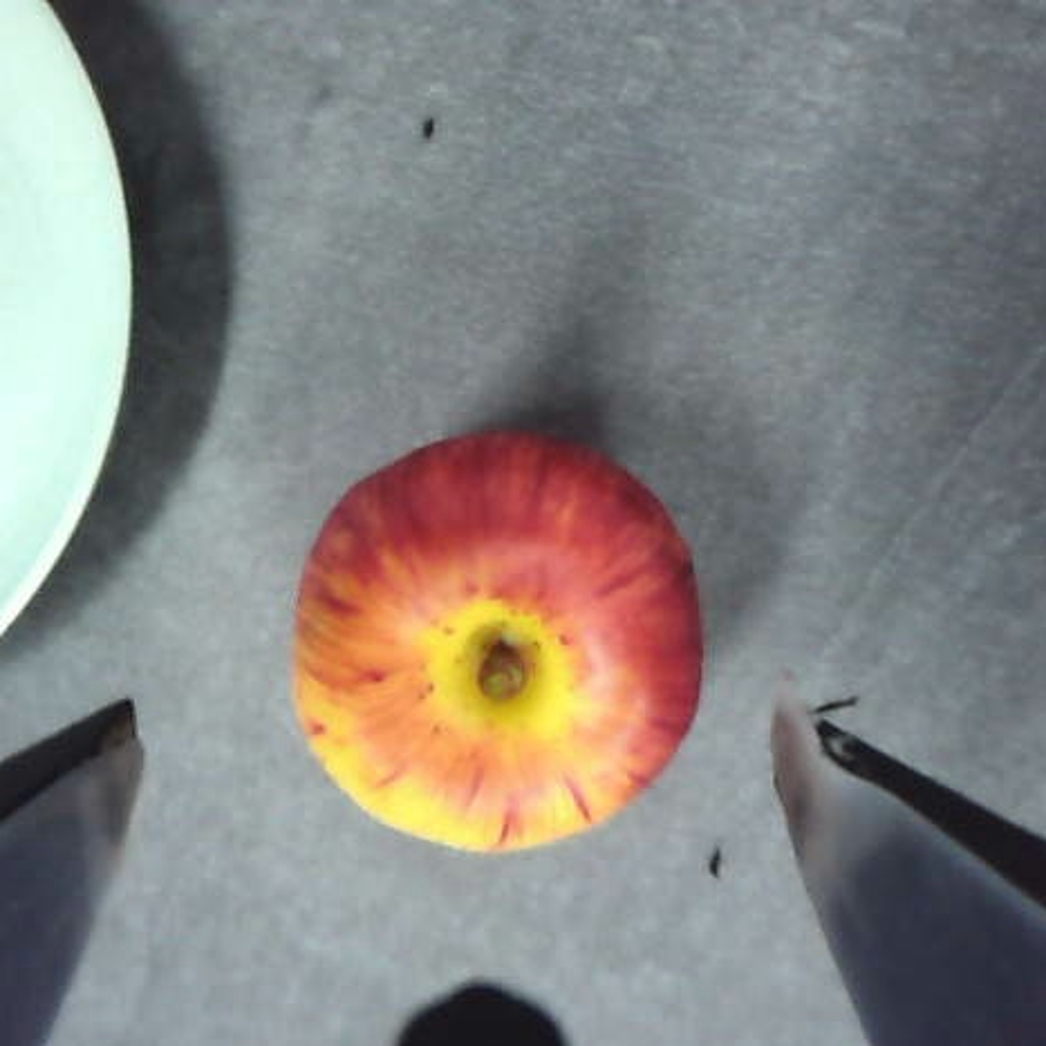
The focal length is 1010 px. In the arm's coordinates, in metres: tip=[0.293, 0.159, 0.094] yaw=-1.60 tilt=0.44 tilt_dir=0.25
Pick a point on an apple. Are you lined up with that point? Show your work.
Apple: pixel (500, 632)
Spot straight below the gripper: (482, 710)
Gap right in the image ≈ 0.003 m
Gap up in the image ≈ 0.012 m
Image right, in the arm's axes = (cos(yaw), sin(yaw)) = (cos(-1.60), sin(-1.60)) = (-0.029, -1.000)
Image up, in the arm's axes = (-sin(yaw), cos(yaw)) = (1.000, -0.029)
Move = gap right × image right + gap up × image up = 0.003 × (-0.029, -1.000) + 0.012 × (1.000, -0.029) = (0.012, -0.003) m
New position = tip + move = (0.293, 0.159) + (0.012, -0.003) = (0.305, 0.156) m
Length of the move = √(0.012² + (-0.003)²) = 0.012 m
Lined up (within 0.02 m)? 0.012 < 0.02, so yes
